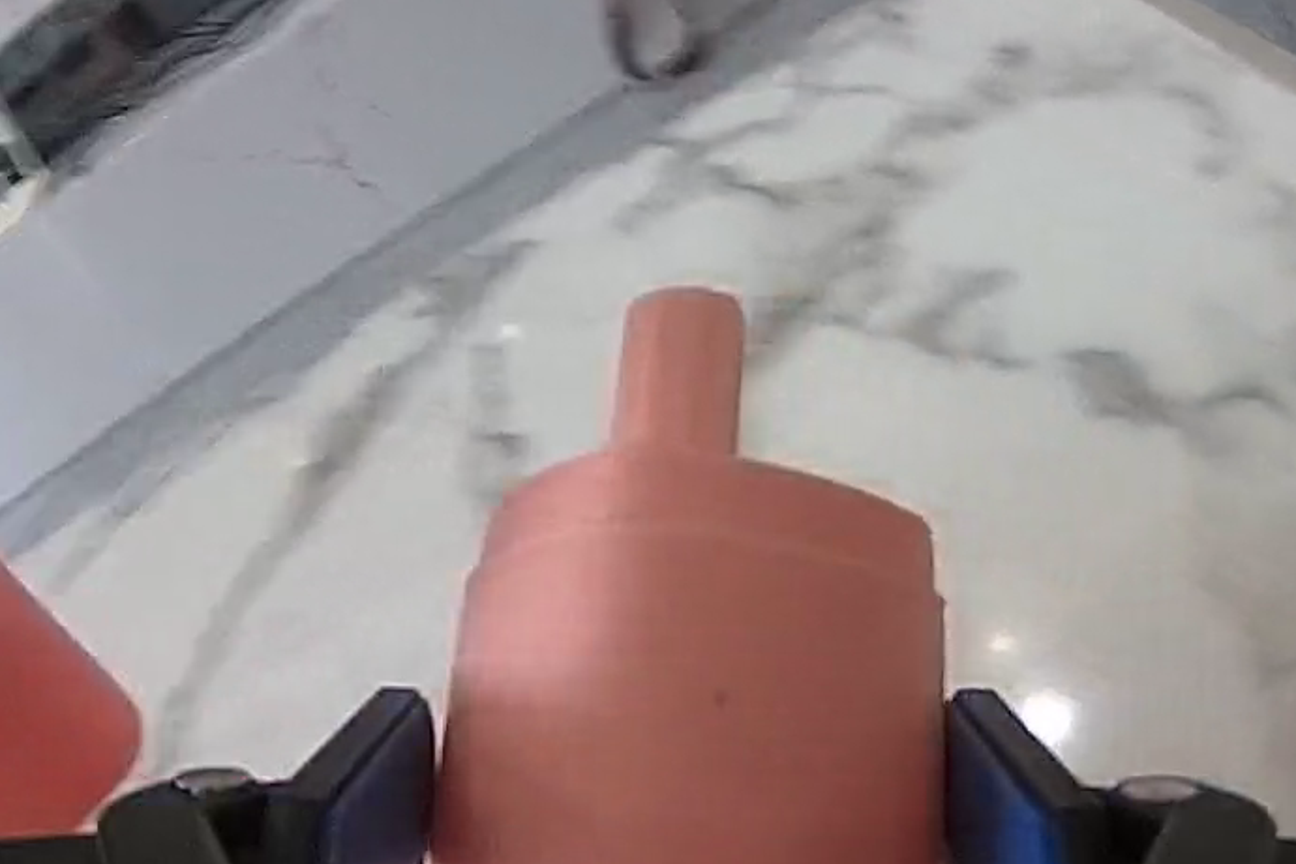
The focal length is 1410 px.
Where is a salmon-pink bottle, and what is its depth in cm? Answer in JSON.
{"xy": [687, 814], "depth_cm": 11.0}
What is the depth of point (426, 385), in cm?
51.4
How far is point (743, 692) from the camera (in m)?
0.12
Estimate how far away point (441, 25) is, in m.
1.68
